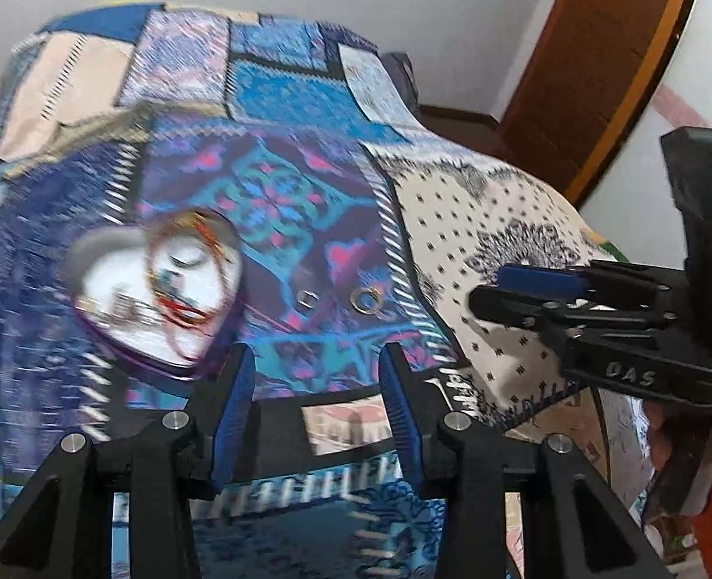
* **measured depth of the point at (583, 105):** 1398 mm
* **range the point at (171, 451) to the point at (526, 145):** 2243 mm
* **the point at (585, 168) depth (from camera):** 1009 mm
* **range to the point at (526, 145):** 1827 mm
* **the point at (200, 301) ↔ the point at (583, 105) distance:** 2026 mm
* **the point at (171, 451) vs the point at (476, 46) closest:** the point at (171, 451)
* **d(the point at (476, 46), the point at (158, 428)):** 2121 mm
* **camera range gap the point at (200, 301) over the point at (158, 428):** 89 mm
